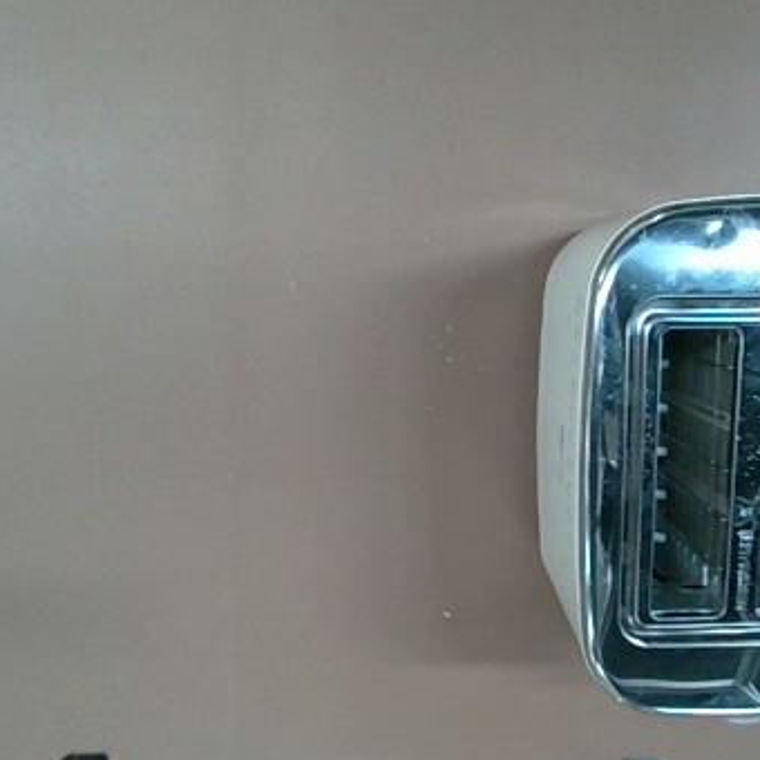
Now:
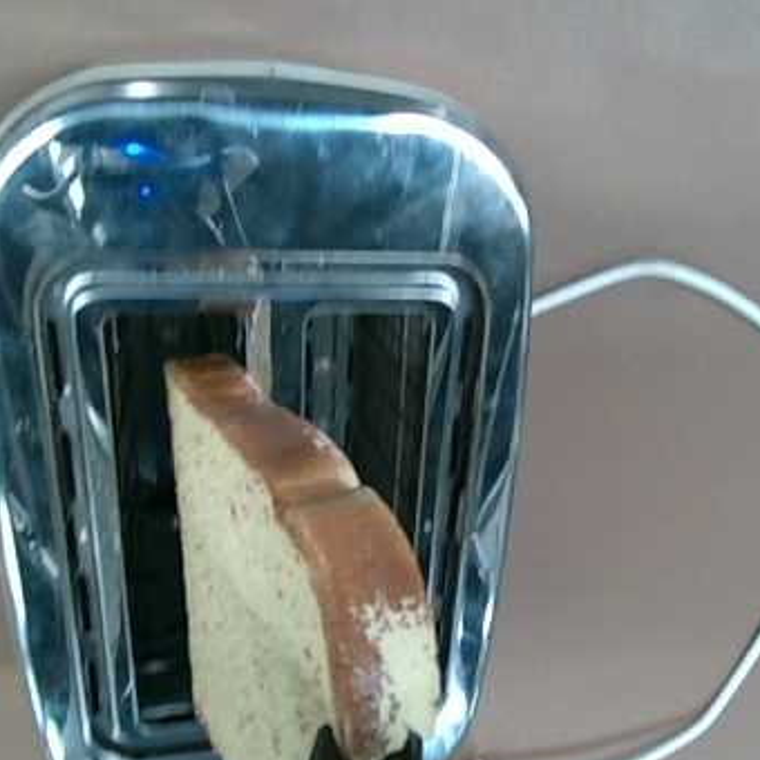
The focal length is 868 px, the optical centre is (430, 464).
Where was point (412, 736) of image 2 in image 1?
moved
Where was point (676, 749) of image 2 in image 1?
out of view
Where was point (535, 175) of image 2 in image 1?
out of view
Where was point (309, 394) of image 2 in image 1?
out of view
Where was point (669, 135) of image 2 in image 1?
out of view
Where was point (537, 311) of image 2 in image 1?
out of view
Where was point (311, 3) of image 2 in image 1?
[717, 183]
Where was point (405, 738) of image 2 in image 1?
moved
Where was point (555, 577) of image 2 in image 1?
out of view
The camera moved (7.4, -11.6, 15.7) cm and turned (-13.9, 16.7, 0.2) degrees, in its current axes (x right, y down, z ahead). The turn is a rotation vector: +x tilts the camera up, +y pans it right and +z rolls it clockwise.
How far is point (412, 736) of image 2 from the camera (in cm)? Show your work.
Same point in image 1: it moved, so can't triangulate
Depth ≈ 14.7 cm
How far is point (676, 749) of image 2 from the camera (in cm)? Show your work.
Same point in image 1: out of view, so can't triangulate
Depth ≈ 63.8 cm
